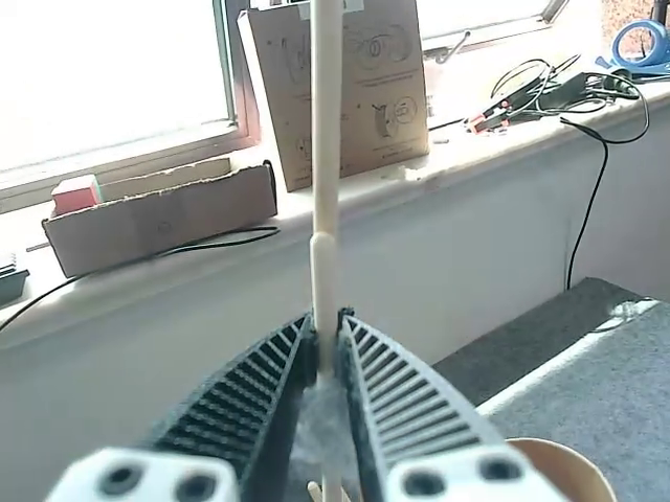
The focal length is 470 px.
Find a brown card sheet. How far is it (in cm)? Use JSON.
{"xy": [356, 94], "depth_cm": 49.9}
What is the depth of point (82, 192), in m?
0.389
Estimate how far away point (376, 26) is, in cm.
48.4
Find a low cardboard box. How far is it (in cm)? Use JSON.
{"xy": [158, 214], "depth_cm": 38.5}
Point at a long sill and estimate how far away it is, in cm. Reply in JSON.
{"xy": [503, 130], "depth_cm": 61.3}
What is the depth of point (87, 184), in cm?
40.3
